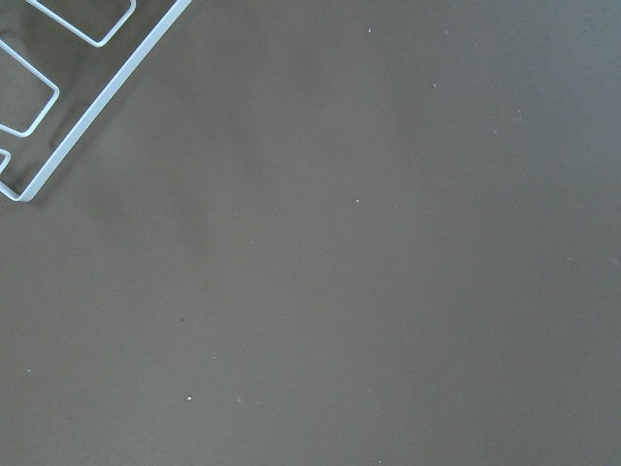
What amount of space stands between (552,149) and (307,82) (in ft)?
0.659

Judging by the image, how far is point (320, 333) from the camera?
0.351 metres

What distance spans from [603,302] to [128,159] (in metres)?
0.389

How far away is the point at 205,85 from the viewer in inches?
13.58

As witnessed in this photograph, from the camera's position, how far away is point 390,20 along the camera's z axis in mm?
350

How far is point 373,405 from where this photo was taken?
0.354 meters

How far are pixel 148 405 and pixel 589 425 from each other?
35.0cm

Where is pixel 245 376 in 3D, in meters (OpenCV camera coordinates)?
(-0.051, 0.109, 0.350)

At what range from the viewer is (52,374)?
0.344m

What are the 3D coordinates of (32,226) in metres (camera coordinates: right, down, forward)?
(-0.211, -0.007, 0.341)

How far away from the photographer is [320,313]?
0.351 metres

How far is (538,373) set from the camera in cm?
35.9

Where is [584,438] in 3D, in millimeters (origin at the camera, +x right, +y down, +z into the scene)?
(220, 163, 361)

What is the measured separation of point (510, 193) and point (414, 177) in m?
0.078

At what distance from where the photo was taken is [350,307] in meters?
0.352

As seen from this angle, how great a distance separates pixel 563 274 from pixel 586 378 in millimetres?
86

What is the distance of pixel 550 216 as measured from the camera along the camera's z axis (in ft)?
1.172

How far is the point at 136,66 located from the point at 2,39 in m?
0.102
